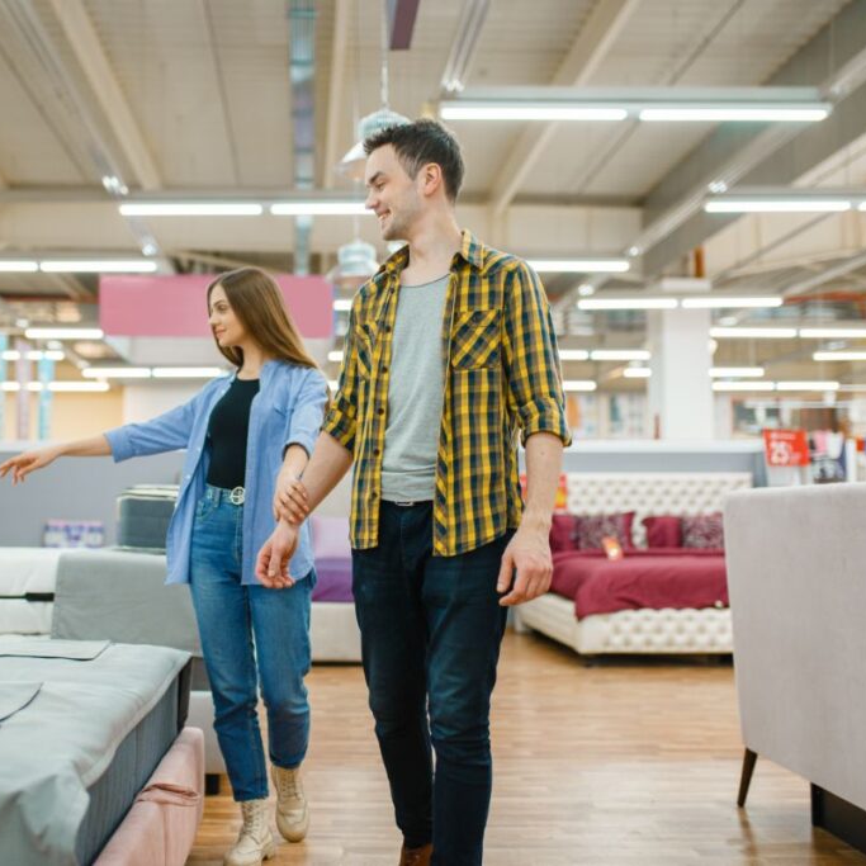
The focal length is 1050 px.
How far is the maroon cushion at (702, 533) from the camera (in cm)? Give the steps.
Endpoints: (681, 531), (723, 531)
Real size ≈ 28.5 cm
Apparent size = 723 - 681 = 42 px
Depth = focal length * real size / apparent size = 1050 * 28.5 / 42 = 712.5 cm
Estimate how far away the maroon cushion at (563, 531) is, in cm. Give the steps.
Endpoints: (563, 513), (563, 552)
Real size ≈ 27.0 cm
Apparent size = 552 - 513 = 39 px
Depth = focal length * real size / apparent size = 1050 * 27.0 / 39 = 726.9 cm
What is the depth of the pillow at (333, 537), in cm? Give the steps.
Endpoints: (331, 516), (331, 558)
Real size ≈ 25.5 cm
Apparent size = 558 - 516 = 42 px
Depth = focal length * real size / apparent size = 1050 * 25.5 / 42 = 637.5 cm
